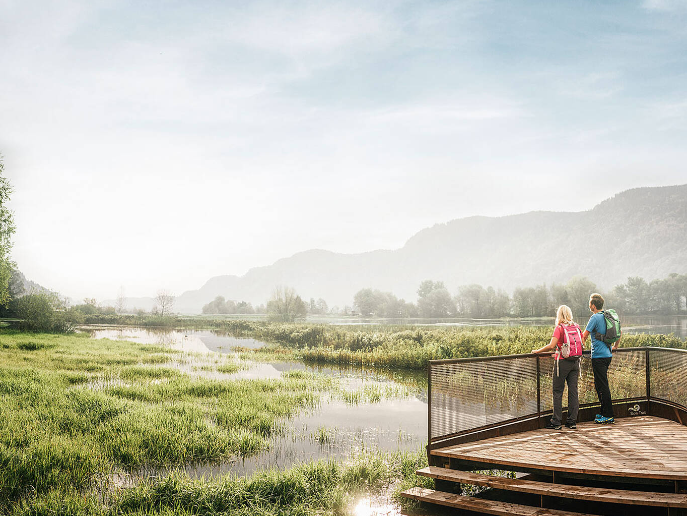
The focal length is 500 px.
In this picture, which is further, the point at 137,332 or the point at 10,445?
the point at 137,332

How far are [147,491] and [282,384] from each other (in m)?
11.6

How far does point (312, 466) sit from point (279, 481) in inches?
39.9

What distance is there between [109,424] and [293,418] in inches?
173

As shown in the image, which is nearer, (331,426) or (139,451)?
(139,451)

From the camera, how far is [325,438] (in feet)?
35.9

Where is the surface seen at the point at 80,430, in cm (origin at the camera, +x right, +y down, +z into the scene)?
(-557, 366, 1089)

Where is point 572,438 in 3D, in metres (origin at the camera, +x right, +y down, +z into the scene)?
(3.55, 2.79, 7.64)

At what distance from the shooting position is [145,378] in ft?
63.0

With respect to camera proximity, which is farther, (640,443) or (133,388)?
(133,388)

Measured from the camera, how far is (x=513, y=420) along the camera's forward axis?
8196 millimetres

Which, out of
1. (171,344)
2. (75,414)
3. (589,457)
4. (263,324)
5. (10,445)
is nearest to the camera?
(589,457)

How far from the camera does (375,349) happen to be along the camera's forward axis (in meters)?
30.1

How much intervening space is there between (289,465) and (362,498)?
6.91 ft

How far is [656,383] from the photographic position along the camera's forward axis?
30.1ft

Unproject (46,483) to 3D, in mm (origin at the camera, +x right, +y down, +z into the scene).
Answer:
(-4387, 3344, 7610)

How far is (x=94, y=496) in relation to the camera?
6.96m

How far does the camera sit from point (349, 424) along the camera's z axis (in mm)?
12569

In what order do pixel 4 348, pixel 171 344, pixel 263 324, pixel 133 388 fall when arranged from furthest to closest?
pixel 263 324 → pixel 171 344 → pixel 4 348 → pixel 133 388

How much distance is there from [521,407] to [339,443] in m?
4.04

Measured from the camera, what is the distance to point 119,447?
957cm

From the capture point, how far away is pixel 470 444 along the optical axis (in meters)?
7.52

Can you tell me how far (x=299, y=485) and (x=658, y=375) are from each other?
682 centimetres
